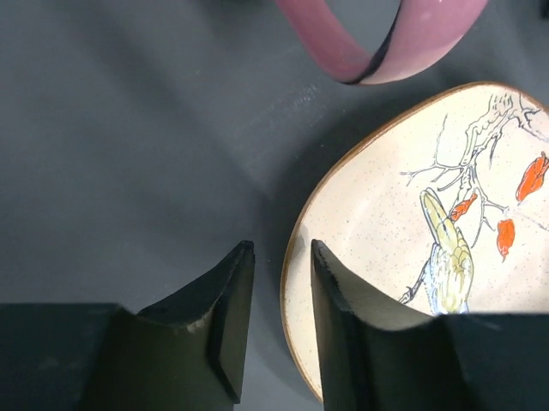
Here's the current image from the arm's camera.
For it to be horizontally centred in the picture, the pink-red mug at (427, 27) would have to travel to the left.
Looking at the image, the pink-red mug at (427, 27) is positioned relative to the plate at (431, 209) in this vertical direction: up.
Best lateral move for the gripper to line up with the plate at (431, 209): right.
